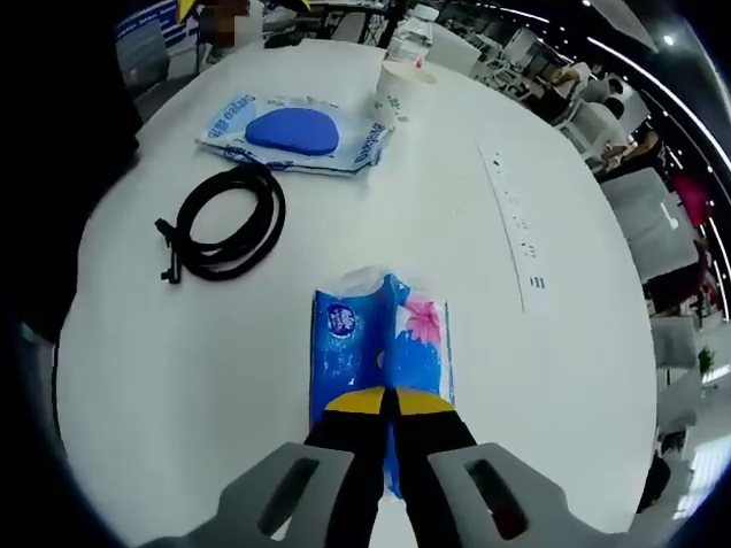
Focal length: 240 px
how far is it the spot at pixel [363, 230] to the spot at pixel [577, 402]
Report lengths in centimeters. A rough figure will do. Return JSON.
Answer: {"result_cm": 33}
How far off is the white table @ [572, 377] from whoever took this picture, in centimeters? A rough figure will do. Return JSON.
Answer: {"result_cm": 20}
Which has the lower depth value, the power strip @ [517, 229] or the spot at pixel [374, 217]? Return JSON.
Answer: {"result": "spot at pixel [374, 217]"}
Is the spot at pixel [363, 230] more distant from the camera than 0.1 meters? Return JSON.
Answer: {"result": true}
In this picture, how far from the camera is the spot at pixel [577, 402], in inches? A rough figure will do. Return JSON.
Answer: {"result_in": 7}
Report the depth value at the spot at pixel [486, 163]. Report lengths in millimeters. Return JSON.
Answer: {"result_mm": 310}
